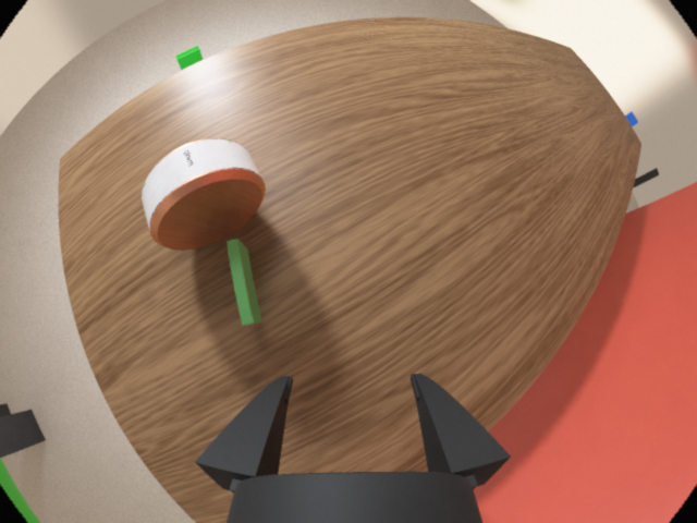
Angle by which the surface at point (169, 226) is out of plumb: 0°
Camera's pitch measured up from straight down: 14°
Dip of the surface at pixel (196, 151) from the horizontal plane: 17°
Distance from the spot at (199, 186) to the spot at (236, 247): 2.1 in
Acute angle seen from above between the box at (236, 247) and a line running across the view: 75°
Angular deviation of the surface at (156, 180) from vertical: 68°
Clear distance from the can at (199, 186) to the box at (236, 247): 0.6 in
